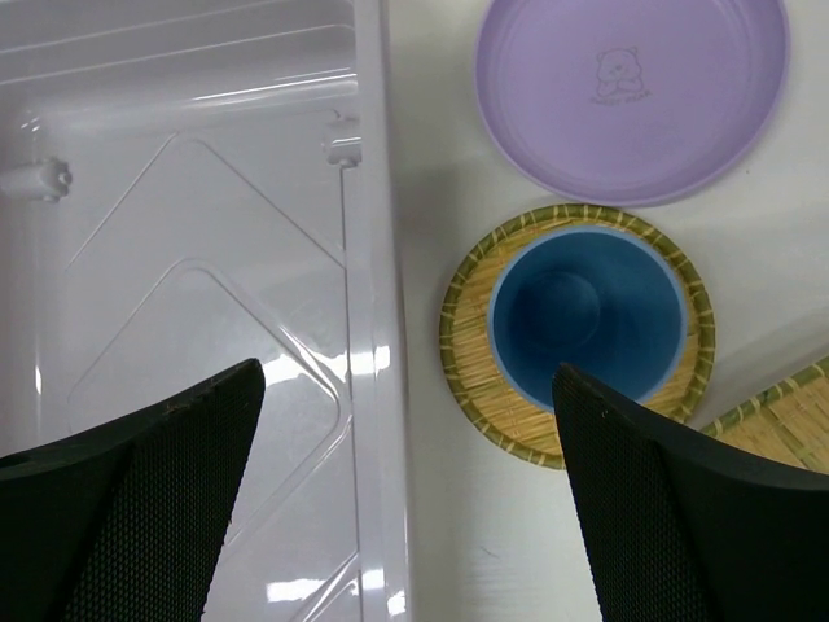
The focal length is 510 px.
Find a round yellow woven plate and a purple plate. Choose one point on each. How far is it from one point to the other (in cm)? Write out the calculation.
Round yellow woven plate: at (522, 428), depth ~ 34.8 cm
Purple plate: at (623, 103), depth ~ 35.2 cm
Gap in the image plane ~ 23.6 cm
Depth gap = 35.2 - 34.8 = 0.4 cm
Distance = sqrt(gap in the image plane**2 + depth gap**2) = sqrt(23.6**2 + 0.4**2) = 23.6 cm
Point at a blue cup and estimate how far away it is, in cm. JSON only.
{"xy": [588, 298], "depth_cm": 34.8}
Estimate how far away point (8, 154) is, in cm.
43.2
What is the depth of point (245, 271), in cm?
40.4
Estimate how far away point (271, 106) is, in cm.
40.4
